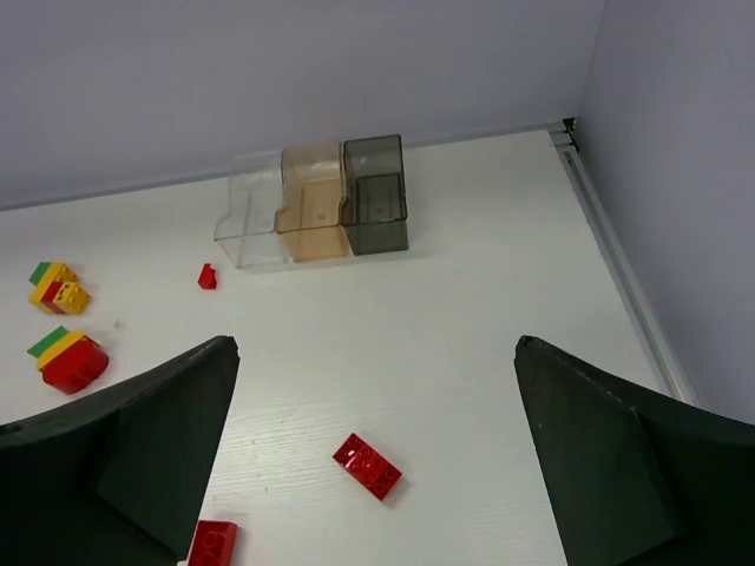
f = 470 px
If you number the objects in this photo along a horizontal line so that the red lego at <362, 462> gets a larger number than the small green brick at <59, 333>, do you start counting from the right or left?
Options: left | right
left
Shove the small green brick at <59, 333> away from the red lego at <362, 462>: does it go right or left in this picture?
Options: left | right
left
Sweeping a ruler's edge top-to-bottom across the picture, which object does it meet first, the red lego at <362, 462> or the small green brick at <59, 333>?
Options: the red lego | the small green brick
the small green brick
